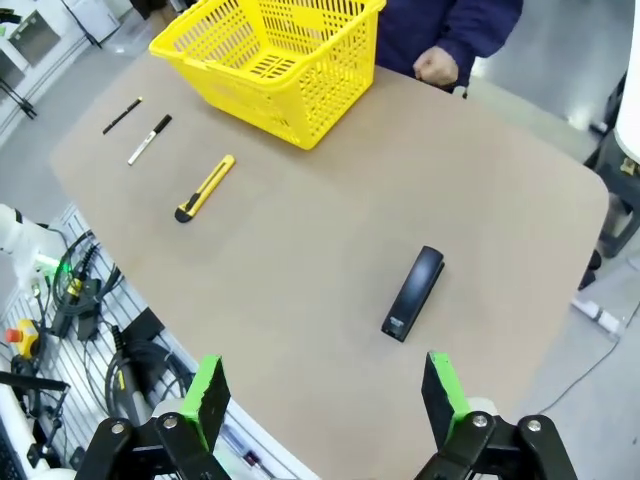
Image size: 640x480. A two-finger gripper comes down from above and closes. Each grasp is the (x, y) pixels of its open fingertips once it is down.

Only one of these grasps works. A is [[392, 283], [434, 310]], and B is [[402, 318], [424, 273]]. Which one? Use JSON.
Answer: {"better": "A", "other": "too_narrow"}

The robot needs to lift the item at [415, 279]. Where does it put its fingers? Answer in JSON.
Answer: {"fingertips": [[395, 286], [431, 306]]}

